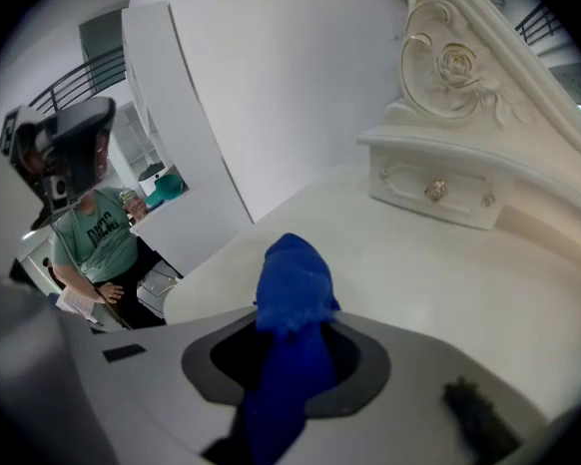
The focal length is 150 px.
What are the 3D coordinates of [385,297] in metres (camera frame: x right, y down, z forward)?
(0.076, 0.052, 0.103)

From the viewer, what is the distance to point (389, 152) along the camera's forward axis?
0.14m

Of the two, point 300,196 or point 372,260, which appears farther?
point 300,196

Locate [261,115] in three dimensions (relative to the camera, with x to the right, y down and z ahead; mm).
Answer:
(-96, -382, 412)

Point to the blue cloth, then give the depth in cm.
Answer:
[293, 279], 9.0 cm

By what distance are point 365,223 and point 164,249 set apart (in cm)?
95.8

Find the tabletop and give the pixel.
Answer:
[448,275]

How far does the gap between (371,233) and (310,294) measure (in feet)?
0.36

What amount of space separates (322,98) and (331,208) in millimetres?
271

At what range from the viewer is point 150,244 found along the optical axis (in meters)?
0.63

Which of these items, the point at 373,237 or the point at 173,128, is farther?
the point at 173,128

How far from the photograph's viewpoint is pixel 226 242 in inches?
38.03

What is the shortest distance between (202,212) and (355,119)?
2.789 feet

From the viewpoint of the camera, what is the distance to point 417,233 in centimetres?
13.6

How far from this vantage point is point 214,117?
581mm

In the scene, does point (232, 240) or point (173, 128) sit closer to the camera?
point (232, 240)

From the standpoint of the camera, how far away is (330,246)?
0.522 feet

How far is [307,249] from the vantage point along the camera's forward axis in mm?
107

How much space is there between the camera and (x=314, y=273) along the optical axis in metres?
0.10
